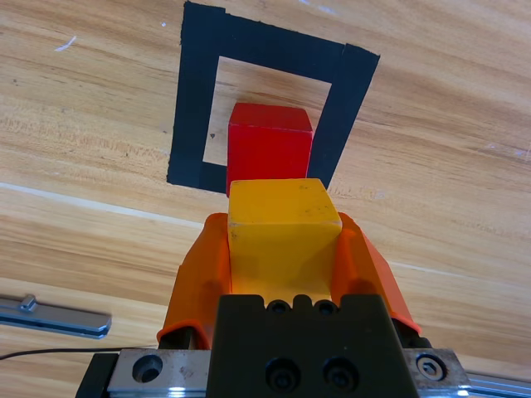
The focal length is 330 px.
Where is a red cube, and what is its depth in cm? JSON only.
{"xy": [270, 149], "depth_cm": 15.3}
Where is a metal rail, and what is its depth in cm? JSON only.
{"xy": [54, 315], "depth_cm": 26.6}
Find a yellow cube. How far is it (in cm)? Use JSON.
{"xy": [282, 228], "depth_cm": 12.0}
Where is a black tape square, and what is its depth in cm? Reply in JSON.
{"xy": [195, 99], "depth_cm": 18.3}
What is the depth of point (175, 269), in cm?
25.1
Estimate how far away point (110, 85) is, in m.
0.179
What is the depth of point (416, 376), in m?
0.073
